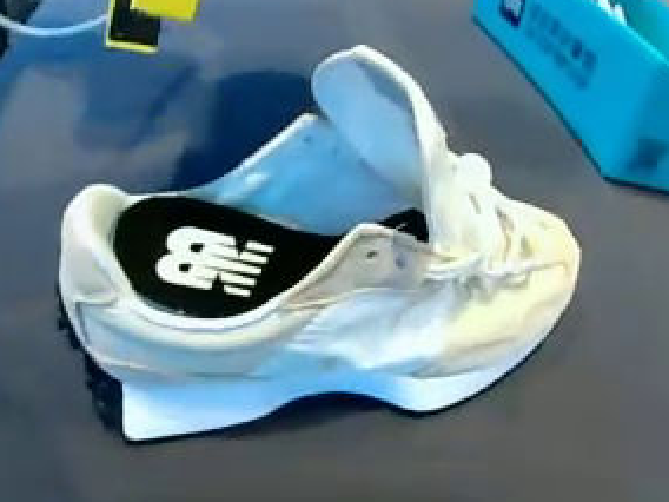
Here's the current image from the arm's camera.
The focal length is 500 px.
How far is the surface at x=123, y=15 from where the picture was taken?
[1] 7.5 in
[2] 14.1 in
1
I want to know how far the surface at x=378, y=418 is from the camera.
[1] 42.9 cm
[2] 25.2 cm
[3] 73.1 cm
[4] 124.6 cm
2
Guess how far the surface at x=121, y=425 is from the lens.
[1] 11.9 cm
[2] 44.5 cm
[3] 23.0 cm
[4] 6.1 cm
3
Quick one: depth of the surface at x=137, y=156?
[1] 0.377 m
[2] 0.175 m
1
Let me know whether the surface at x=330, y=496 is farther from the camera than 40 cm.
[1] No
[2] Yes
1
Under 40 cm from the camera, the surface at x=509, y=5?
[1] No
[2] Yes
1
